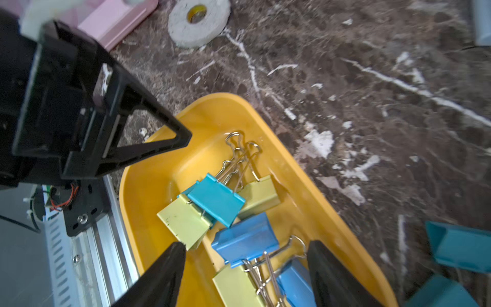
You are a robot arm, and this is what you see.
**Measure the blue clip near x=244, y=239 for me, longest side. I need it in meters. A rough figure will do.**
Maybe 0.05 m.

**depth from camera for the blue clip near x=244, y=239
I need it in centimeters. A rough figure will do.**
Roughly 15 cm.

